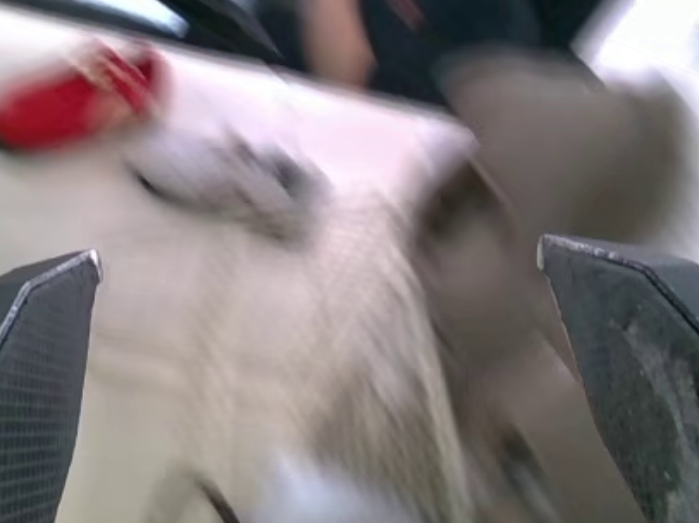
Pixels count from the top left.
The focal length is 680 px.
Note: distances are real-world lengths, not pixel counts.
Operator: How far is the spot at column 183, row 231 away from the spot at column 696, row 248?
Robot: approximately 388 mm
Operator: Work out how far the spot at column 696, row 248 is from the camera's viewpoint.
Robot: approximately 205 mm
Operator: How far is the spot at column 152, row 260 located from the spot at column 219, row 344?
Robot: approximately 85 mm
